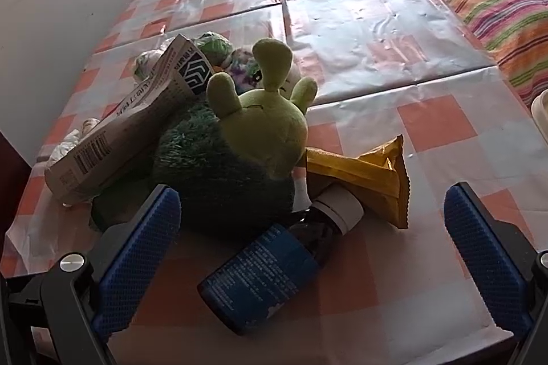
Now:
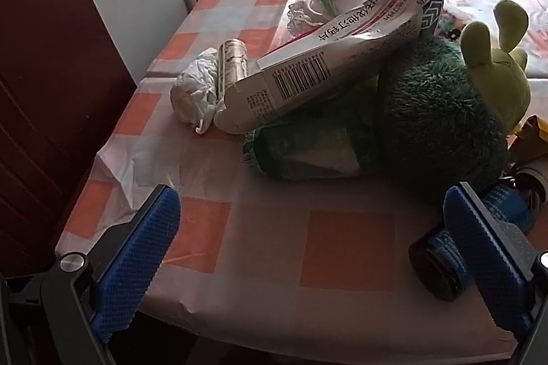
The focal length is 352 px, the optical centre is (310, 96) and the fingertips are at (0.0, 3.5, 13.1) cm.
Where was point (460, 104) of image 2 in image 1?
[194, 159]
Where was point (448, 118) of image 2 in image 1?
[185, 174]
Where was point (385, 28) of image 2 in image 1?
[151, 97]
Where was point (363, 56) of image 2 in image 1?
[133, 127]
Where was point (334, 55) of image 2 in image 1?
[112, 131]
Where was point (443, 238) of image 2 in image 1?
[212, 280]
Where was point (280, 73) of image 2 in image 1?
[78, 154]
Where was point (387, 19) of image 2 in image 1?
[157, 88]
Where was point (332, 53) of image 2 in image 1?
[110, 130]
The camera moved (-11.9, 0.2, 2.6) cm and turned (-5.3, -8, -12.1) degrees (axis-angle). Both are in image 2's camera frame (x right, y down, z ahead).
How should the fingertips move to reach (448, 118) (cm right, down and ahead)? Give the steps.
In image 1: (185, 174)
Lens distortion: too large to triangulate
Estimated depth ~ 17.1 cm
Right of the camera ~ 7.1 cm
Down from the camera ~ 1.1 cm
From the fingertips = (right, down, depth) - fingertips = (7.1, 1.1, 17.1) - (0.0, 3.5, 13.1) = (7.1, -2.4, 4.0) cm
Is that point where the fingertips would close? no
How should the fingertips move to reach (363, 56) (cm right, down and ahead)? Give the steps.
In image 1: (133, 127)
Lens distortion: too large to triangulate
Estimated depth ~ 20.5 cm
Right of the camera = (x - centre x) * depth / focal length = (363 - 310) * 20.5 / 352 = 3.1 cm
Down from the camera = (y - centre y) * depth / focal length = (56 - 96) * 20.5 / 352 = -2.3 cm
From the fingertips = (right, down, depth) - fingertips = (3.1, -2.3, 20.5) - (0.0, 3.5, 13.1) = (3.1, -5.8, 7.4) cm
Is that point where the fingertips would close? no
